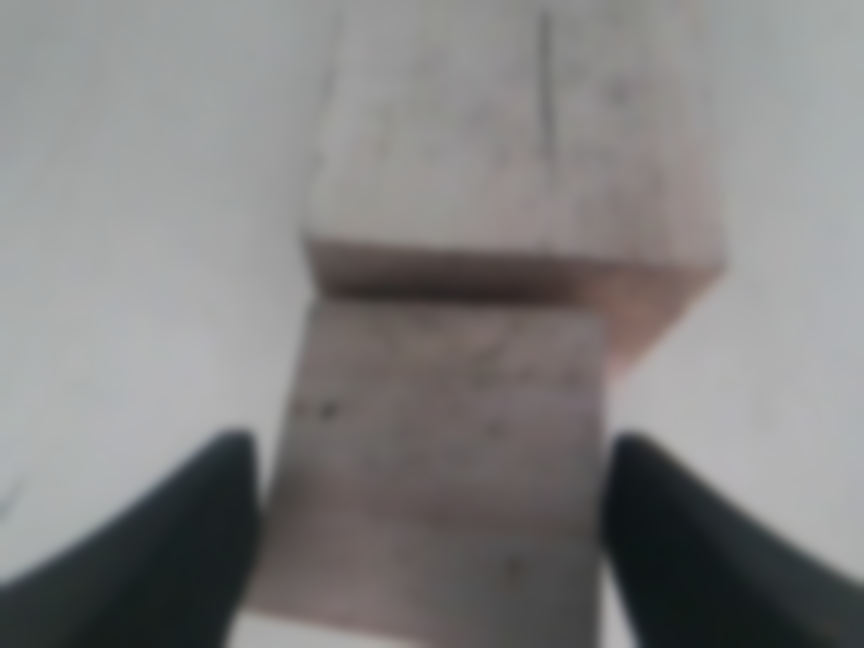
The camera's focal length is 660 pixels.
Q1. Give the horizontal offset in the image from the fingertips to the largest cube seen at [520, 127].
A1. 0.018 meters right

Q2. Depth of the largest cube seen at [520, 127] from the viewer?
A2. 0.128 meters

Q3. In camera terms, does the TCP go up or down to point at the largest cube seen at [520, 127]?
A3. up

